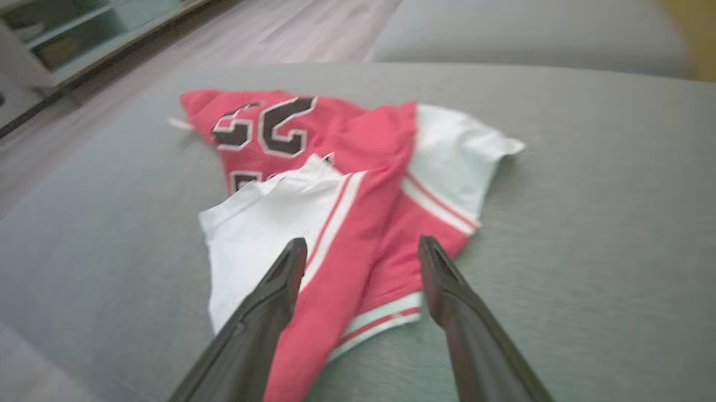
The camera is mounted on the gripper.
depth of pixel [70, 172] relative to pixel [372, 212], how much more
By about 16.0 centimeters.
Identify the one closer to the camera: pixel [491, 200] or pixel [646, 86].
I'd say pixel [491, 200].
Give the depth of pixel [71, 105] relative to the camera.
Close to 151.2 centimeters.
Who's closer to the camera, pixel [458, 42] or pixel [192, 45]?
That would be pixel [458, 42].
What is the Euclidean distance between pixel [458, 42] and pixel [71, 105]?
Roughly 214.4 centimeters in a straight line.
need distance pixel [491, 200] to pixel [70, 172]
51.1 centimeters
